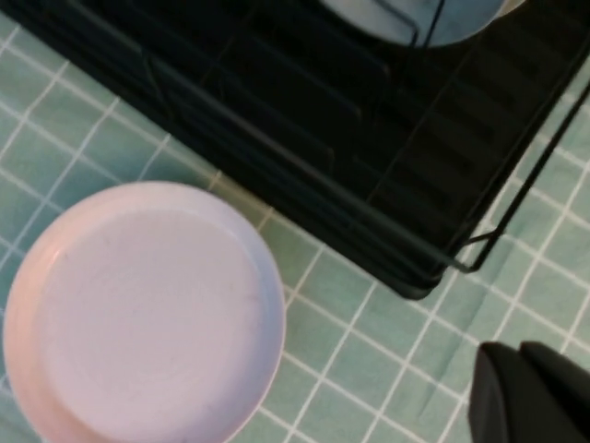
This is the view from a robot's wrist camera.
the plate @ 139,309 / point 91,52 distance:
206 millimeters
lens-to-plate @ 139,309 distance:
416 millimeters
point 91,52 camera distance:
443 millimeters
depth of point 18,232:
431 millimeters
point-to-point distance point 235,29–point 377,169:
162 millimeters
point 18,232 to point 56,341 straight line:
92 millimeters
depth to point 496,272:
451 millimeters
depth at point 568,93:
480 millimeters
